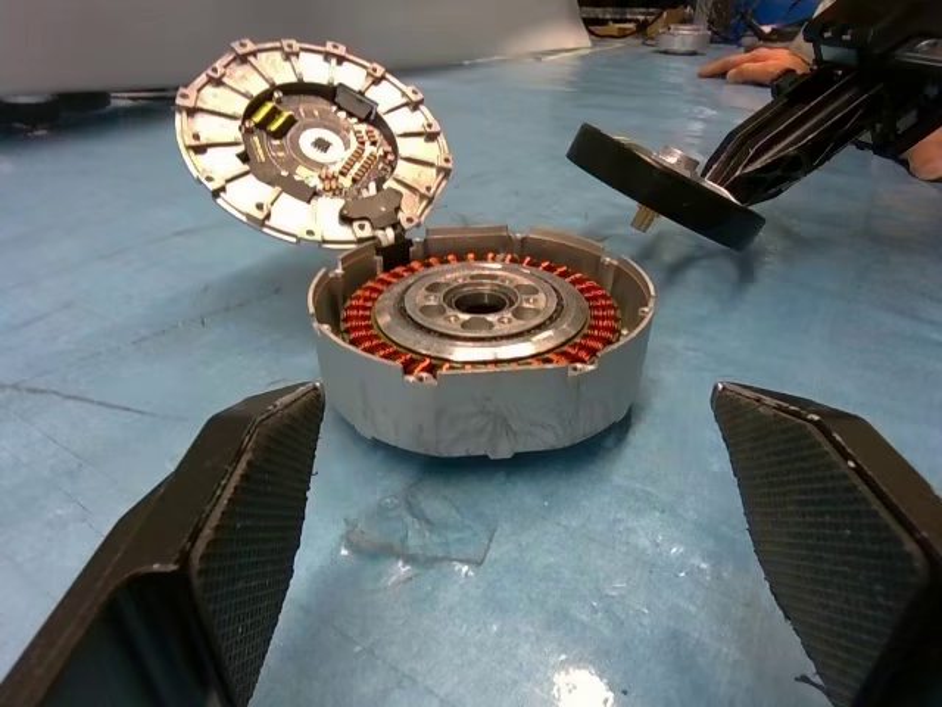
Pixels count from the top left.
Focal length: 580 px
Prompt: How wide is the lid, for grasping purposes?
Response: About 0.085 m.

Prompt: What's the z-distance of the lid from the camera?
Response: 0.199 m or so.

